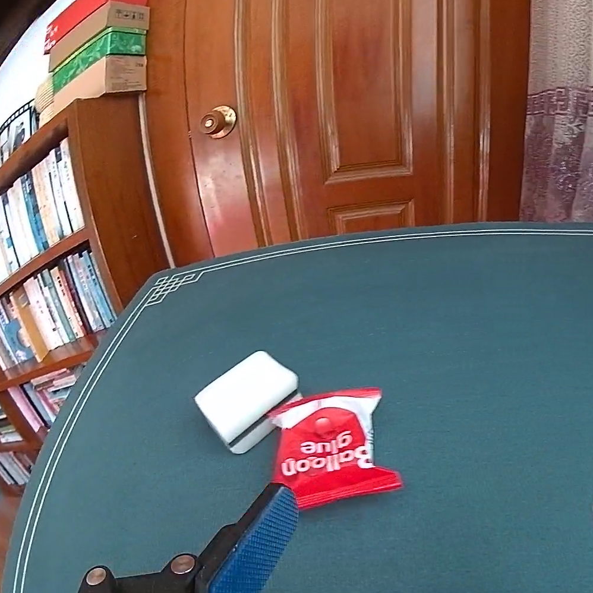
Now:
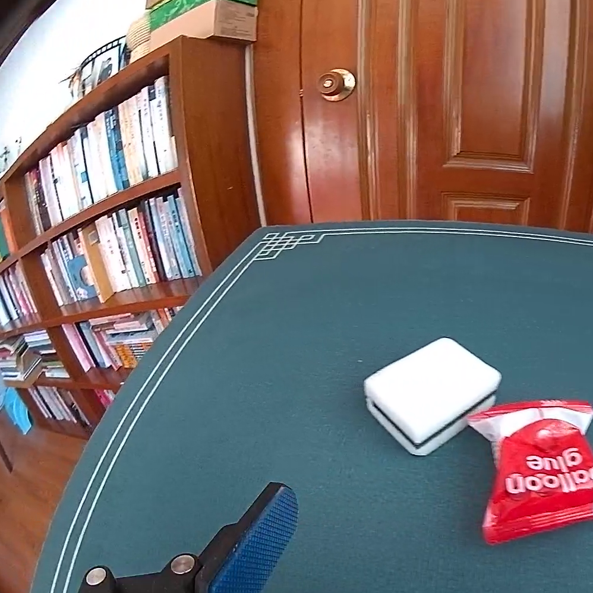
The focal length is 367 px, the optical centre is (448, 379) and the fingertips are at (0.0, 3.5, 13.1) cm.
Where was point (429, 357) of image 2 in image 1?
[242, 370]
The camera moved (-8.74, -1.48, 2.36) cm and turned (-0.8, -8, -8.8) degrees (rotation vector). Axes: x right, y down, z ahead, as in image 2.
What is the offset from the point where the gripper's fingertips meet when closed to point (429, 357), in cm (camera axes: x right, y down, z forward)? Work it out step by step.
Match in image 1: (242, 370)
Lens distortion: too large to triangulate
Depth by eye ≈ 20.0 cm
Right of the camera = (x - centre x) × depth / focal length = (429 - 448) × 20.0 / 367 = -1.0 cm
Down from the camera = (y - centre y) × depth / focal length = (357 - 379) × 20.0 / 367 = -1.2 cm
Offset = (right, down, depth) - fingertips = (-1.0, -1.2, 20.0) - (0.0, 3.5, 13.1) = (-1.0, -4.7, 6.9) cm
If I closed now, would that point be between the fingertips? no
